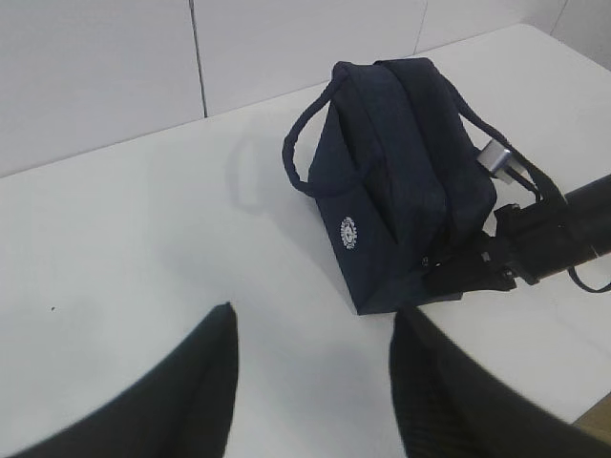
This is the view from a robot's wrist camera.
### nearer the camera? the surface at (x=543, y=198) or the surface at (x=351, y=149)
Should be the surface at (x=543, y=198).

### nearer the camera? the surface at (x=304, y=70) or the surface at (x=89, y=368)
Should be the surface at (x=89, y=368).

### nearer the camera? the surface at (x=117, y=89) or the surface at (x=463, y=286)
Should be the surface at (x=463, y=286).

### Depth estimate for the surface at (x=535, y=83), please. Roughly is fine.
About 816 mm.

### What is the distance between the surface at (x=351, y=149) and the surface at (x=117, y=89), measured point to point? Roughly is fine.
It's about 323 mm.

